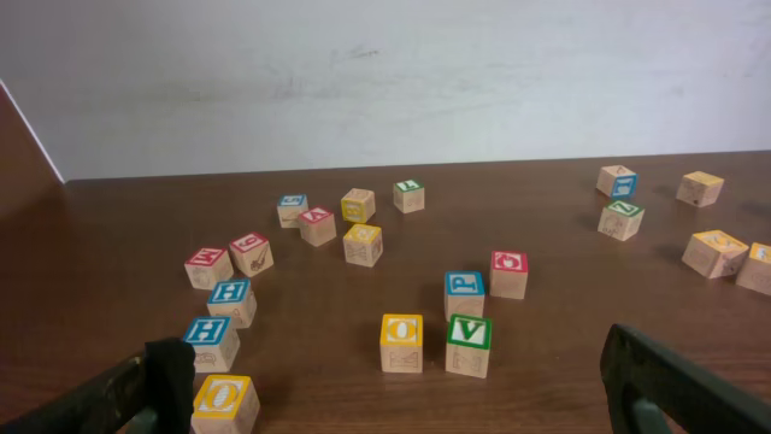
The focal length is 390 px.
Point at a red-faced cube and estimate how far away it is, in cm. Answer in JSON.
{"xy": [210, 267], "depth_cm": 37.1}
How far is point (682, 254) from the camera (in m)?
0.393
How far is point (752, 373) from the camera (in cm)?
27.5
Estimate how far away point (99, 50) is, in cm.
54.9
